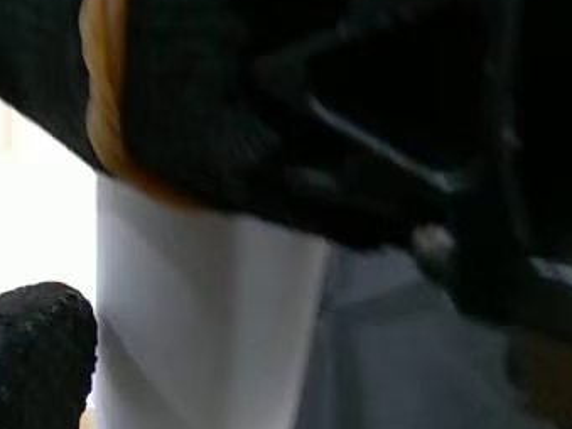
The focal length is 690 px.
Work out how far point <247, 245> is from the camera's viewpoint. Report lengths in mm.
The camera is 85 millimetres from point <247, 245>.

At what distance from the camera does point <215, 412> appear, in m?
That's 0.095 metres.

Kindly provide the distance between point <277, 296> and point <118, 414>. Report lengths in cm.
3.1 centimetres

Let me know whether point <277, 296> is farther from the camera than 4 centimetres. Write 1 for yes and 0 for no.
1

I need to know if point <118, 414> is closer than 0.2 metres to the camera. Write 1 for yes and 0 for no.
1

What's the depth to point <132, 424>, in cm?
Close to 9.9 centimetres.

